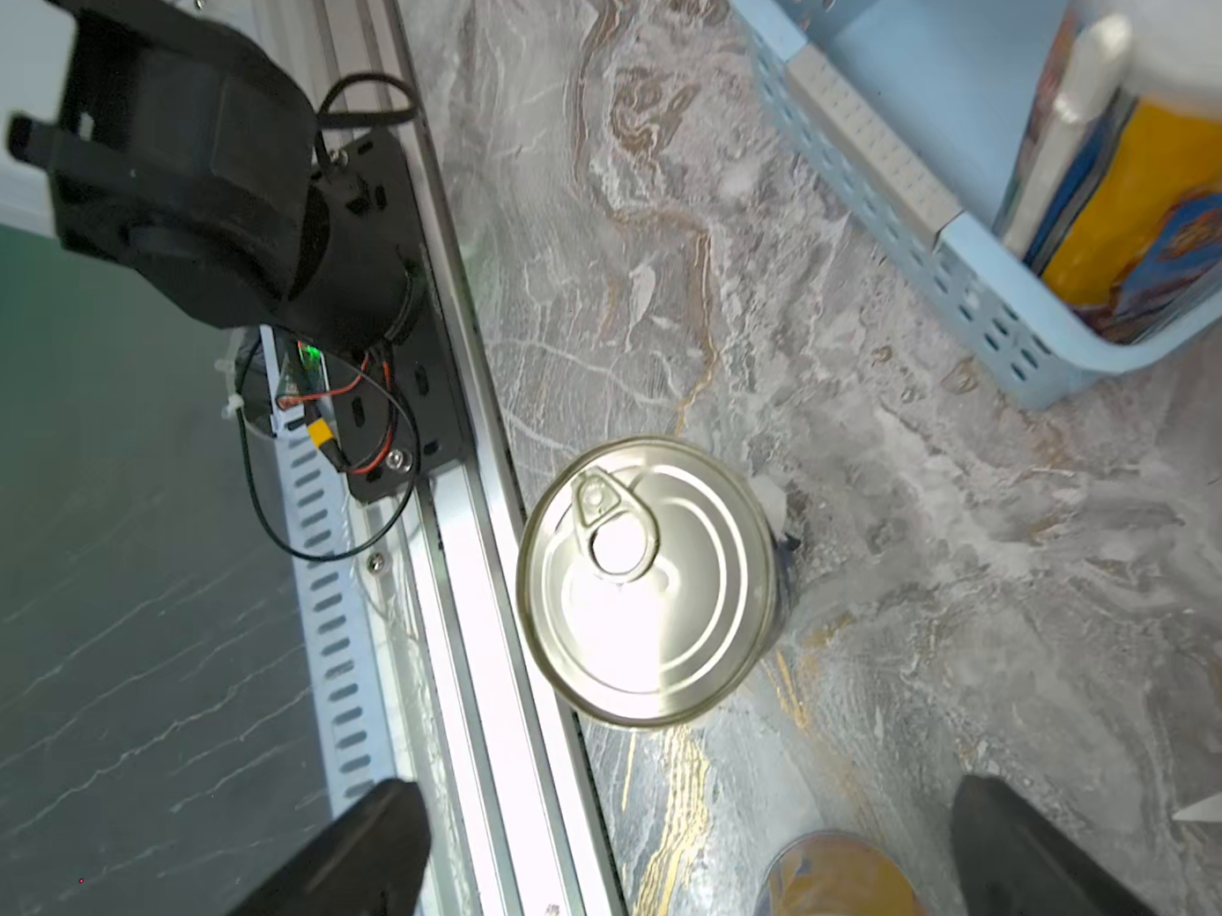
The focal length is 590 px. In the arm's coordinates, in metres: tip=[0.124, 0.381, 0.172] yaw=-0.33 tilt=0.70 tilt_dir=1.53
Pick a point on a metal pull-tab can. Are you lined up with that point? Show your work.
Metal pull-tab can: pixel (655, 565)
Going straight down, the gripper lands at: (786, 682)
Error right in the picture ≈ -0.025 m
Error up in the picture ≈ 0.040 m
Picture right, in the arm's axes = (cos(yaw), sin(yaw)) = (cos(-0.33), sin(-0.33)) = (0.946, -0.324)
Picture up, in the arm's axes = (-sin(yaw), cos(yaw)) = (0.324, 0.946)
Move = error right × picture right + error up × picture up = -0.025 × (0.946, -0.324) + 0.040 × (0.324, 0.946) = (-0.011, 0.046) m
Goal = tip + move = (0.124, 0.381) + (-0.011, 0.046) = (0.113, 0.427) m
Length of the move = √((-0.011)² + 0.046²) = 0.047 m
Lined up (within 0.02 m)? 0.047 ≥ 0.02, so no
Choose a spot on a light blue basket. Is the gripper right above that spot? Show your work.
Light blue basket: pixel (901, 44)
Going straight down, the gripper lands at: (786, 682)
Error right in the picture ≈ 0.063 m
Error up in the picture ≈ 0.277 m
Picture right, in the arm's axes = (cos(yaw), sin(yaw)) = (cos(-0.33), sin(-0.33)) = (0.946, -0.324)
Picture up, in the arm's axes = (-sin(yaw), cos(yaw)) = (0.324, 0.946)
Move = error right × picture right + error up × picture up = 0.063 × (0.946, -0.324) + 0.277 × (0.324, 0.946) = (0.149, 0.242) m
Goal = tip + move = (0.124, 0.381) + (0.149, 0.242) = (0.273, 0.623) m
Length of the move = √(0.149² + 0.242²) = 0.284 m
Lined up (within 0.02 m)? 0.284 ≥ 0.02, so no
